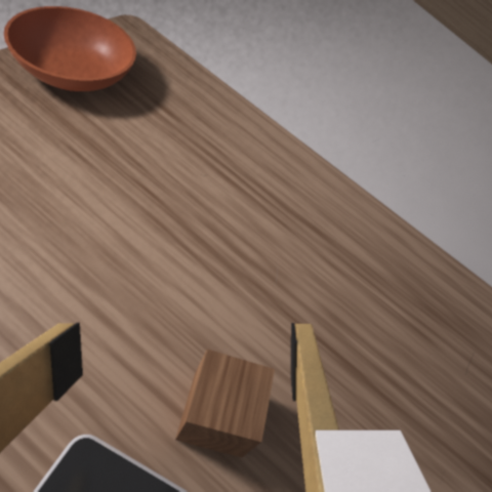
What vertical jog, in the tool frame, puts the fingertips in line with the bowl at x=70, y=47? 18.2 centimetres up
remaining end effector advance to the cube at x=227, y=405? 9.0 centimetres
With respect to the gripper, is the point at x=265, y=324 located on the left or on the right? Right
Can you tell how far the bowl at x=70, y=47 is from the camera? 43.4 centimetres
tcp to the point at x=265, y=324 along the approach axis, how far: 17.9 centimetres
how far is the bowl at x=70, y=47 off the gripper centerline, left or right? 16.7 centimetres left
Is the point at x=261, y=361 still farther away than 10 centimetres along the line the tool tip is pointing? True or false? True
